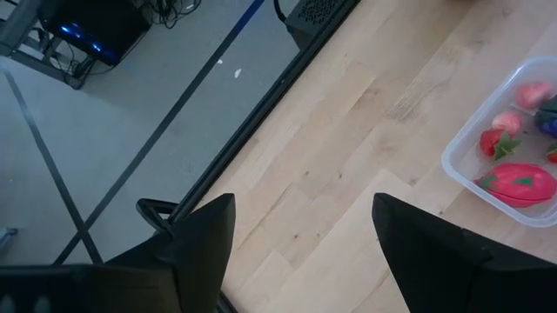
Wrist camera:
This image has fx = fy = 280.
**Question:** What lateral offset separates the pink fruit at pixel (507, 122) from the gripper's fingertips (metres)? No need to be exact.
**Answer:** right: 0.25 m

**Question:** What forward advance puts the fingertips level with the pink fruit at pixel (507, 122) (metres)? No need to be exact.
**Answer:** approximately 0.23 m

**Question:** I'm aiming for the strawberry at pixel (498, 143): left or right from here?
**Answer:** right

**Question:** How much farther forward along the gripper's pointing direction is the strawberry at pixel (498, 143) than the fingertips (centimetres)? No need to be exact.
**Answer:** approximately 21 cm

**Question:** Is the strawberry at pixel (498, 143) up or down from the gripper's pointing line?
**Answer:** down

